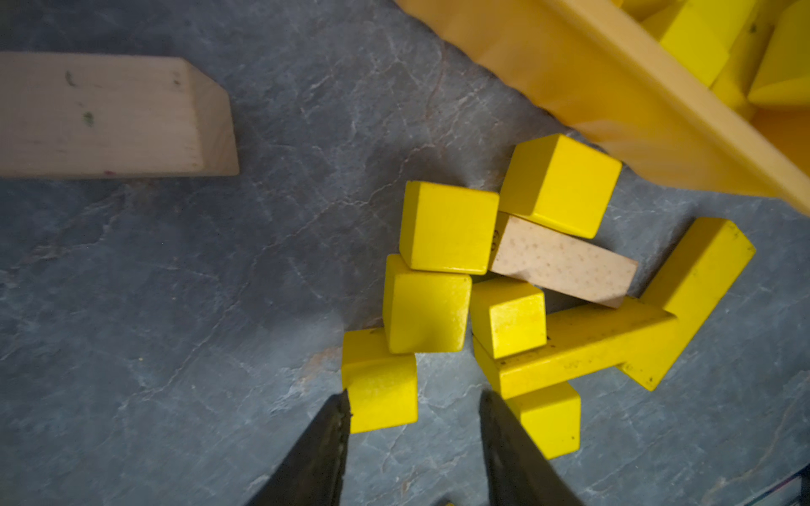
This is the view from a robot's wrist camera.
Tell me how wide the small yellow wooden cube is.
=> 2.9 cm.
